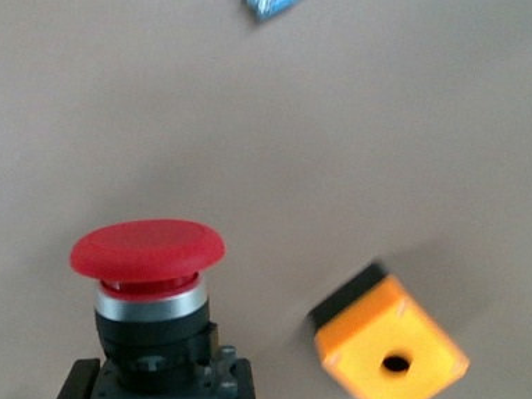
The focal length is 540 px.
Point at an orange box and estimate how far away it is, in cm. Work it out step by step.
Pixel: (382, 348)
Edges: (342, 383), (424, 310)
Size in pixels = sqrt((424 - 342)**2 + (383 - 310)**2) = 110 px
Physical size ~ 7.8 cm
Distance = focal length * physical size / size in pixels = 540 * 7.8 / 110 = 38.3 cm
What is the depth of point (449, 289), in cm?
43.0
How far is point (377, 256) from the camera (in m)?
0.42
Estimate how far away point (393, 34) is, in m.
0.37
